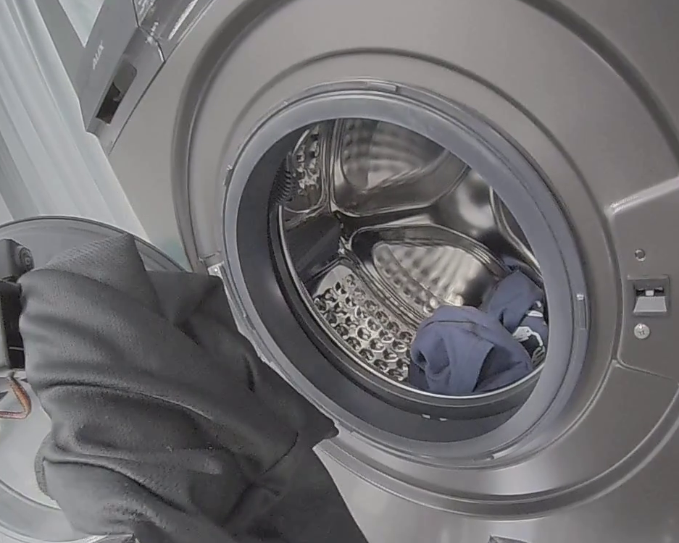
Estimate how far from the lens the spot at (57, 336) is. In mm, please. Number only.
143

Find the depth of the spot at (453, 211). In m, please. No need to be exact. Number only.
0.52

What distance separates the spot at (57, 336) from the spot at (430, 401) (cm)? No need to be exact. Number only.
35

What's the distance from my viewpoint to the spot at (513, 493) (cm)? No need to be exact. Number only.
27

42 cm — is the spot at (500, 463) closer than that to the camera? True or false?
True.

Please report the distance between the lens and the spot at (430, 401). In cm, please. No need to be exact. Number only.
39

